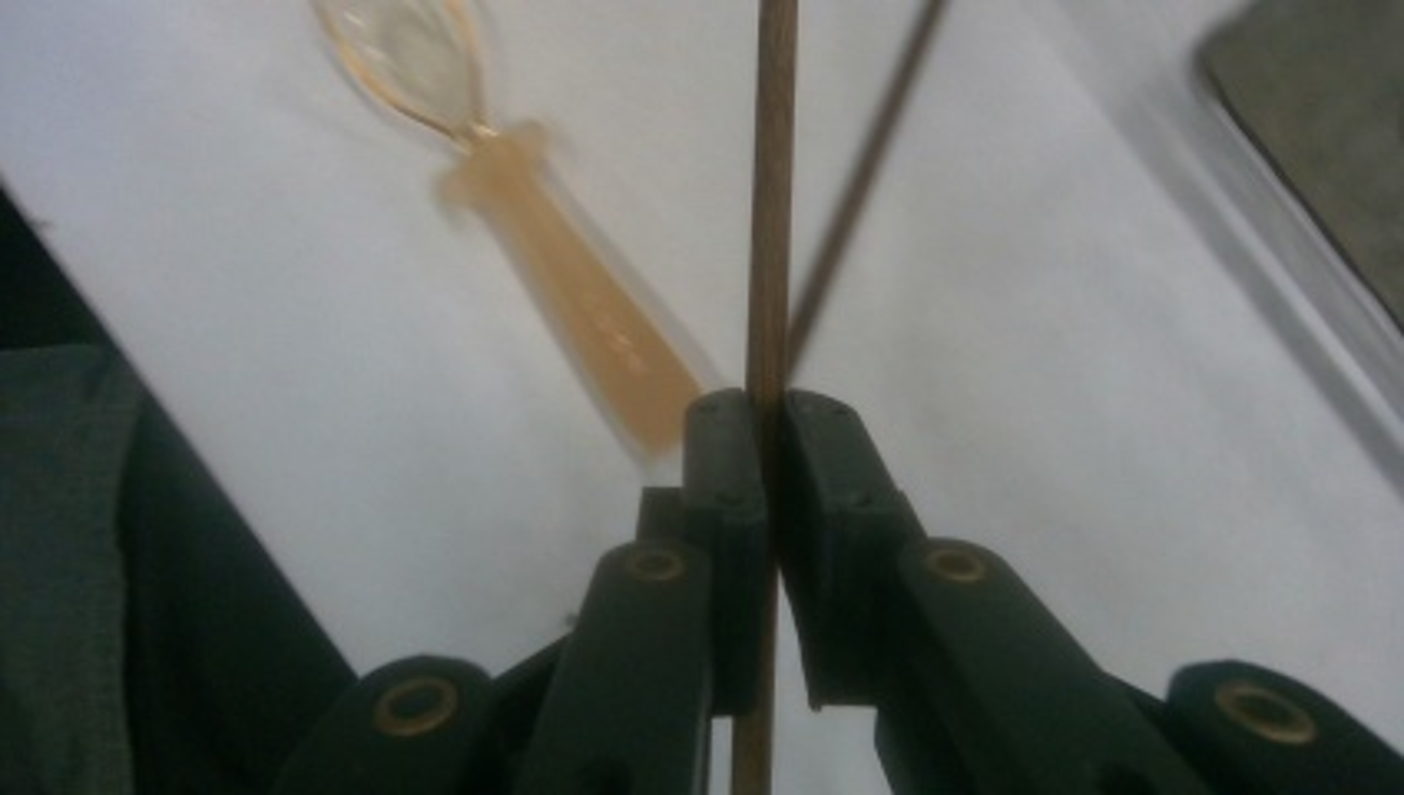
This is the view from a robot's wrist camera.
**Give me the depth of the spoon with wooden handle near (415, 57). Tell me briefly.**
About 166 mm from the camera.

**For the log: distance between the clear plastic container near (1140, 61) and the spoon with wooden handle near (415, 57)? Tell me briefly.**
Estimated: 173 mm.

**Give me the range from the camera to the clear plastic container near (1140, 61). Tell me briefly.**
I'd estimate 173 mm.

